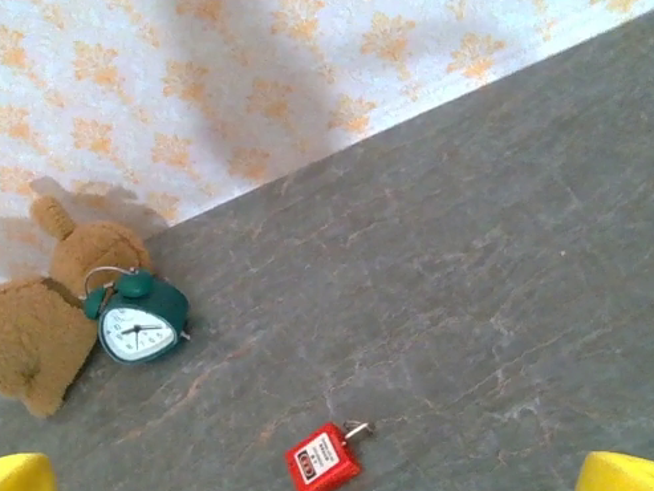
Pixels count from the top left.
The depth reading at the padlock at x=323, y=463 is 371 millimeters.
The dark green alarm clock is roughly 102 millimeters across.
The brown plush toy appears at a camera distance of 558 millimeters.
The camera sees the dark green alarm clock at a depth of 519 millimeters.
